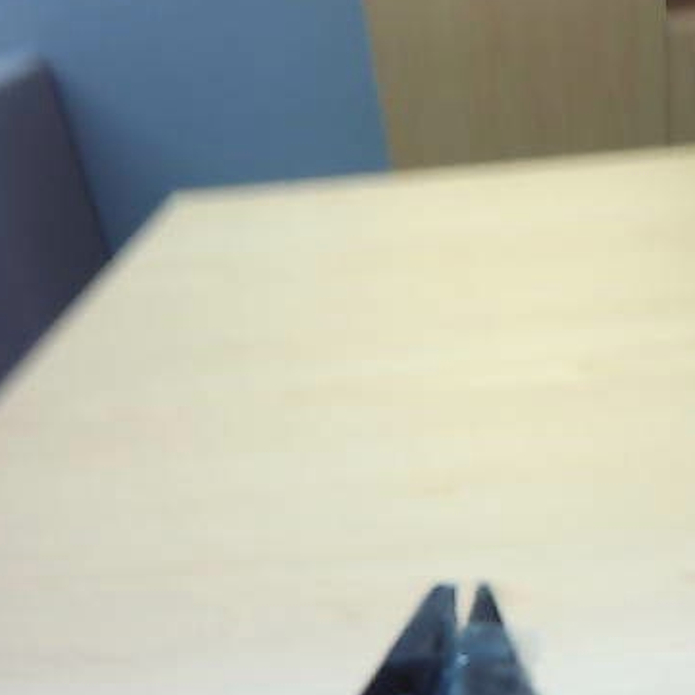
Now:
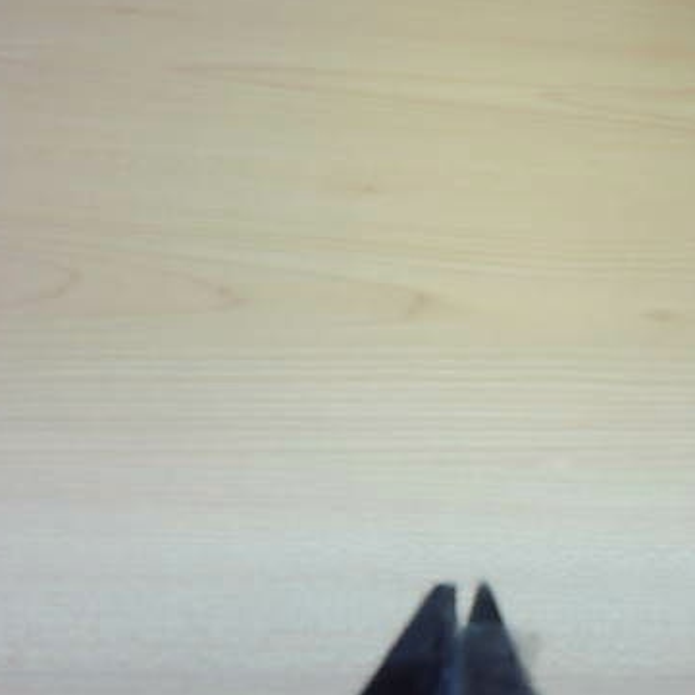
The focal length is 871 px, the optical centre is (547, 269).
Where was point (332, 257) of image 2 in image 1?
[421, 560]
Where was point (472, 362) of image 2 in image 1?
[541, 646]
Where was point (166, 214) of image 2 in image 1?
[290, 541]
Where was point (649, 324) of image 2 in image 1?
[681, 586]
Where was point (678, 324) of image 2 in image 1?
out of view
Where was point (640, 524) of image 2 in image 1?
out of view
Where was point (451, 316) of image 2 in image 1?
[520, 603]
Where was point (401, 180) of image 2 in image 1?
[468, 475]
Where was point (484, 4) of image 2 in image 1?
[519, 283]
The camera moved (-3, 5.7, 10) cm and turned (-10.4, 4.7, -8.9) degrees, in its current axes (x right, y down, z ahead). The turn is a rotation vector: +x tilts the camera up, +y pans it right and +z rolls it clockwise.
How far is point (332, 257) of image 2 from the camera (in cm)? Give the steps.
Same point in image 1: (421, 560)
Lens distortion: small
With the camera's turn undone = (421, 560) rotated by (10.4, -4.7, 8.9) degrees = (323, 369)
Parallax in y = 369 − 257 = 112 px
Pixels from centre = 369 − 269 = 100 px
Depth = (focal length × move down − pixels from centre × move ahead) ÷ parallax = (871 × 5.7 − 100 × 10) ÷ 112 = (4964.7 − 1000) ÷ 112 = 3964.7 ÷ 112 = 35.4 cm
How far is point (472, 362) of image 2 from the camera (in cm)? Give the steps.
Same point in image 1: (541, 646)
Lens distortion: small
With the camera's turn undone = (541, 646) rotated by (10.4, -4.7, 8.9) degrees = (428, 462)
Parallax in y = 462 − 362 = 100 px
Pixels from centre = 462 − 269 = 193 px
Depth = (focal length × move down − pixels from centre × move ahead) ÷ parallax = (871 × 5.7 − 193 × 10) ÷ 100 = (4964.7 − 1930) ÷ 100 = 3034.7 ÷ 100 = 30.3 cm
